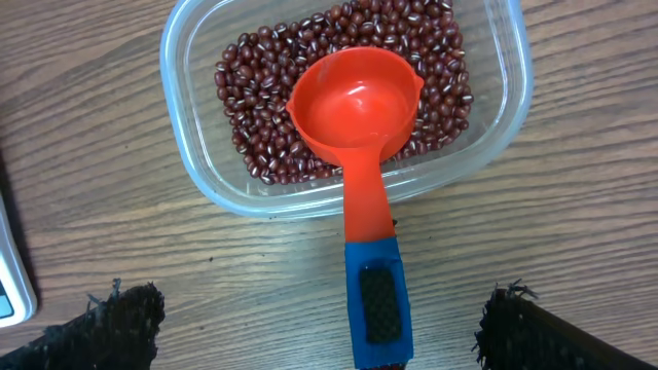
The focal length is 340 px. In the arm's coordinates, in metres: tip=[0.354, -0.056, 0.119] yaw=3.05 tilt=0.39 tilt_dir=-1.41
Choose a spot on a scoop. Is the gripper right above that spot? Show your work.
Scoop: pixel (353, 104)
Spot straight below the gripper: (336, 264)
Gap right in the image ≈ 0.003 m
Gap up in the image ≈ 0.074 m
Image right, in the arm's axes = (cos(yaw), sin(yaw)) = (cos(3.05), sin(3.05)) = (-0.996, 0.091)
Image up, in the arm's axes = (-sin(yaw), cos(yaw)) = (-0.091, -0.996)
Move = gap right · image right + gap up · image up = 0.003 · (-0.996, 0.091) + 0.074 · (-0.091, -0.996) = (-0.010, -0.073) m
Goal = tip + move = (0.354, -0.056) + (-0.010, -0.073) = (0.344, -0.129) m
Length of the move = √((-0.010)² + (-0.073)²) = 0.074 m
Lined up (within 0.02 m)? 0.074 ≥ 0.02, so no
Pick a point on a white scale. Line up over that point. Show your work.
White scale: pixel (16, 292)
Spot straight below the gripper: (336, 264)
Gap right in the image ≈ -0.236 m
Gap up in the image ≈ -0.054 m
Image right, in the arm's axes = (cos(yaw), sin(yaw)) = (cos(3.05), sin(3.05)) = (-0.996, 0.091)
Image up, in the arm's axes = (-sin(yaw), cos(yaw)) = (-0.091, -0.996)
Move = gap right · image right + gap up · image up = -0.236 · (-0.996, 0.091) + (-0.054) · (-0.091, -0.996) = (0.240, 0.032) m
Goal = tip + move = (0.354, -0.056) + (0.240, 0.032) = (0.594, -0.024) m
Length of the move = √(0.240² + 0.032²) = 0.242 m
Lined up before the move (within 0.02 m)? 0.242 ≥ 0.02, so no
